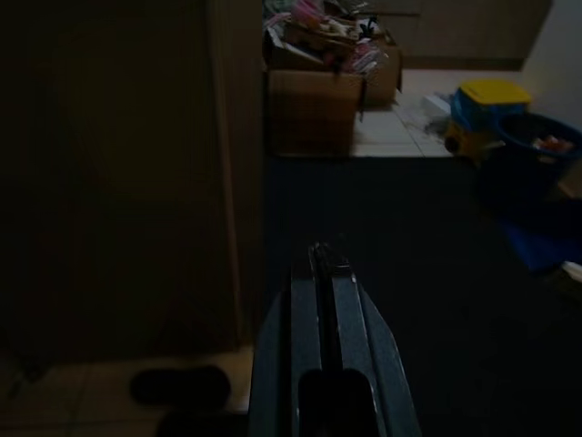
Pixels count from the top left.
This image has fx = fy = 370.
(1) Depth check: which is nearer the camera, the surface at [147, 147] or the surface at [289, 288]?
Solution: the surface at [289, 288]
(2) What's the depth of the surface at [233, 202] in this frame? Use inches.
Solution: ~19.9 inches
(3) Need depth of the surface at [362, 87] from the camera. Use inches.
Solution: ~50.9 inches
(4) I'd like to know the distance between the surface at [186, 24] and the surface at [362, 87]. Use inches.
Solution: ~41.2 inches
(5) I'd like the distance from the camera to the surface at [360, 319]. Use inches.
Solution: ~3.0 inches
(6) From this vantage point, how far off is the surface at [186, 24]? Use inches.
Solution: ~13.5 inches
